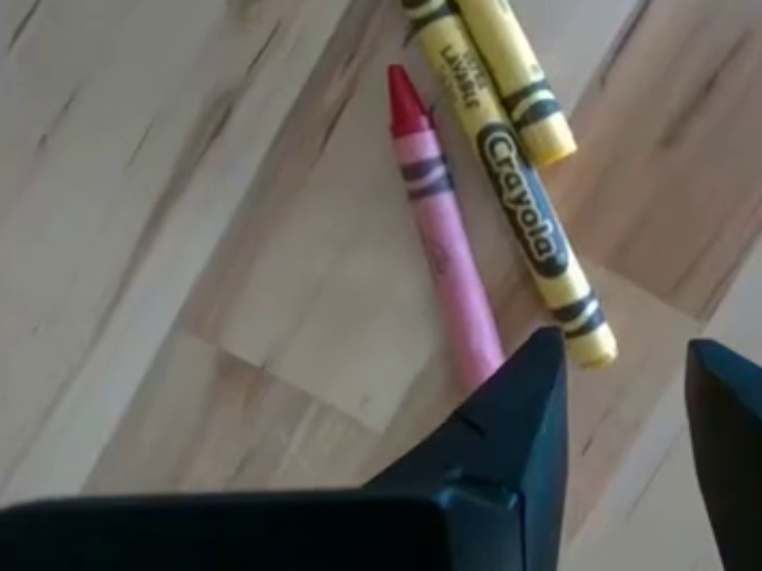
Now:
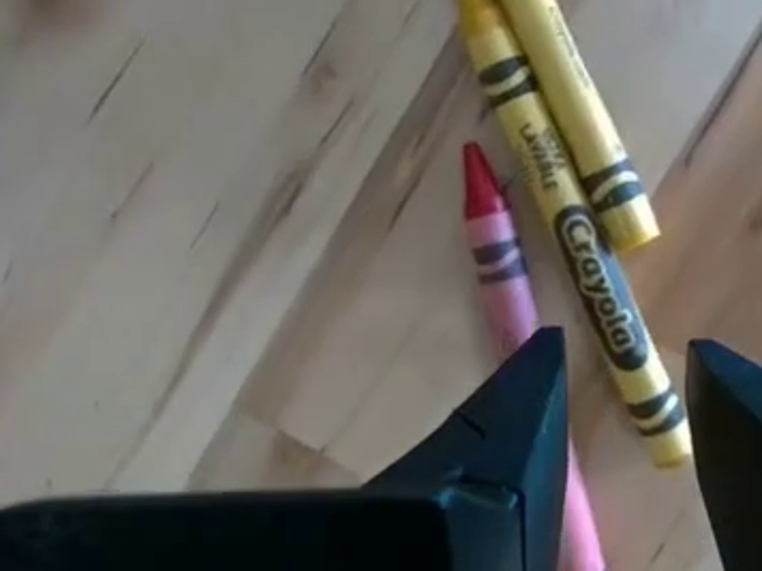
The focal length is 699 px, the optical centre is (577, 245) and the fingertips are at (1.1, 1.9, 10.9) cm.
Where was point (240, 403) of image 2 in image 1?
[181, 320]
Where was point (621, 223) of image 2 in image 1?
[540, 139]
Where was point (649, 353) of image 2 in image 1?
[569, 261]
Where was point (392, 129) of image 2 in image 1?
[320, 52]
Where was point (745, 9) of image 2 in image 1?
out of view
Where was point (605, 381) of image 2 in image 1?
[531, 289]
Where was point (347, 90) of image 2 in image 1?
[274, 16]
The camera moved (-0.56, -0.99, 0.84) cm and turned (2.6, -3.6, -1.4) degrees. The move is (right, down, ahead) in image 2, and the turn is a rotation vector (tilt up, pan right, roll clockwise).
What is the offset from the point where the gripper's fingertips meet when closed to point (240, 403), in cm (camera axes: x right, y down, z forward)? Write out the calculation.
In image 1: (181, 320)
Lens distortion: small
With the camera's turn undone = (181, 320) rotated by (-2.6, 3.6, 1.4) degrees = (233, 340)
Shift in y = 340 − 403 = -63 px
Pixels from centre = 340 − 245 = 95 px
Depth = (focal length × move down − pixels from centre × move ahead) / shift = (699 × (-0.99) − 95 × 0.84) / (-63) = (-692.01 − 79.8) / (-63) = -771.81 / (-63) = 12.3 cm
Right of the camera = (x − centre x) × depth / focal length = (240 − 577) × 12.3 / 699 = -5.9 cm
Down from the camera = (y − centre y) × depth / focal length = (403 − 245) × 12.3 / 699 = 2.8 cm
From the fingertips = (right, down, depth) − fingertips = (-5.9, 2.8, 12.3) − (1.1, 1.9, 10.9) = (-7.0, 0.9, 1.4) cm
Between the fingers? no
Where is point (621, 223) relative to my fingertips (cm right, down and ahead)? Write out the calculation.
In image 1: (540, 139)
Lens distortion: small
With the camera's turn undone = (540, 139) rotated by (-2.6, 3.6, 1.4) degrees = (586, 171)
Shift in y = 171 − 223 = -52 px
Pixels from centre = 171 − 245 = -74 px
Depth = (focal length × move down − pixels from centre × move ahead) / shift = (699 × (-0.99) − (-74) × 0.84) / (-52) = (-692.01 − (-62.16)) / (-52) = -629.85 / (-52) = 12.1 cm
Right of the camera = (x − centre x) × depth / focal length = (621 − 577) × 12.1 / 699 = 0.8 cm
Down from the camera = (y − centre y) × depth / focal length = (223 − 245) × 12.1 / 699 = -0.4 cm
From the fingertips = (right, down, depth) − fingertips = (0.8, -0.4, 12.1) − (1.1, 1.9, 10.9) = (-0.3, -2.3, 1.2) cm
Between the fingers? no
